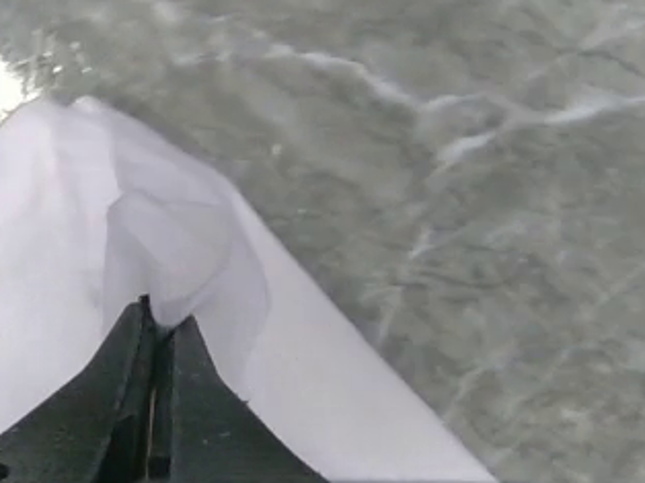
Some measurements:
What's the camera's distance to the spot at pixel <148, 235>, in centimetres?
22.6 cm
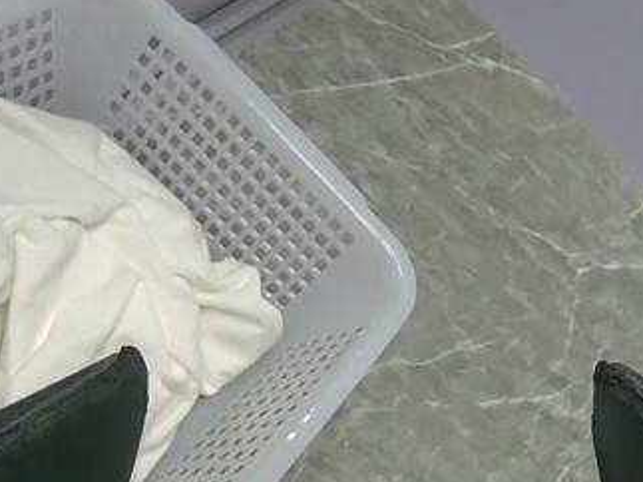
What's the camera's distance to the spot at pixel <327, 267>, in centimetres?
46.7 cm
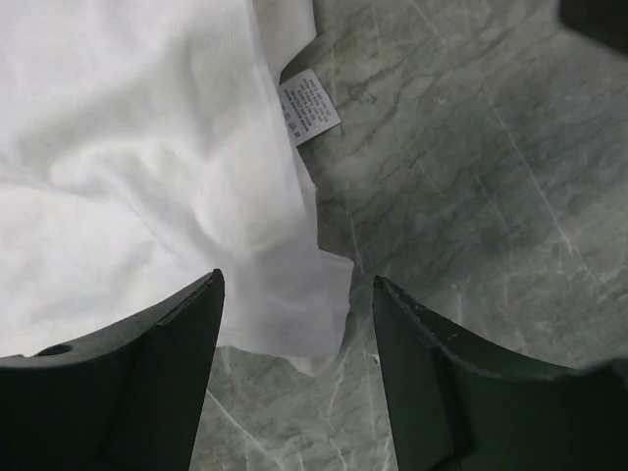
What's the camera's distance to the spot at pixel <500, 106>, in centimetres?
18.1 cm
